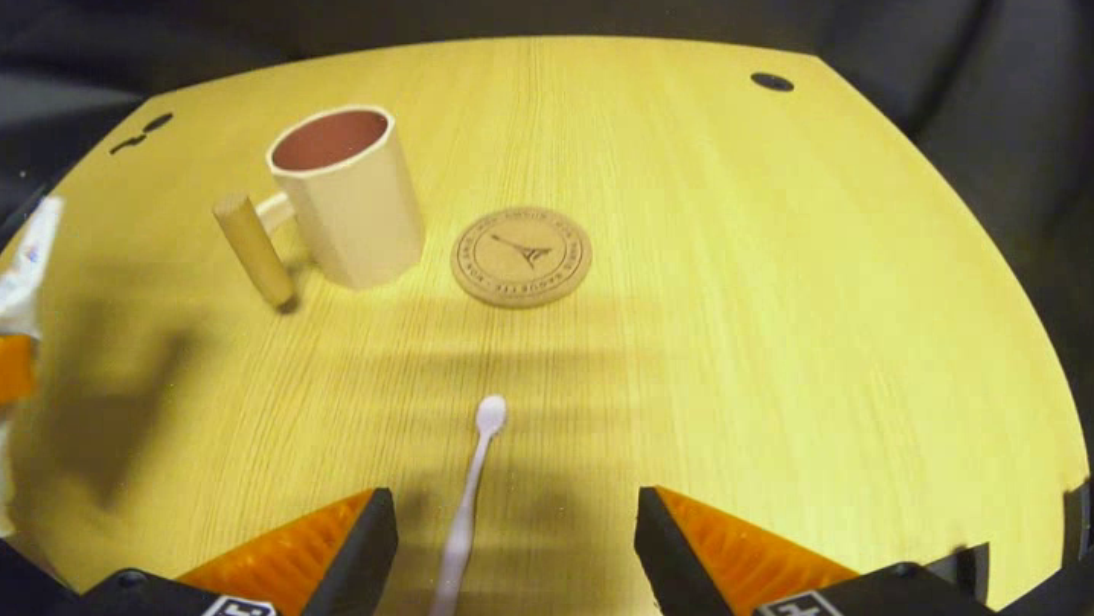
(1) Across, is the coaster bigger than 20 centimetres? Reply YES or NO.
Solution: NO
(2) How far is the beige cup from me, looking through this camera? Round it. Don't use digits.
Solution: Twenty-eight centimetres
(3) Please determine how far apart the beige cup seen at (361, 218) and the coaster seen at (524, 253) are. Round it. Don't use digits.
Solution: Eleven centimetres
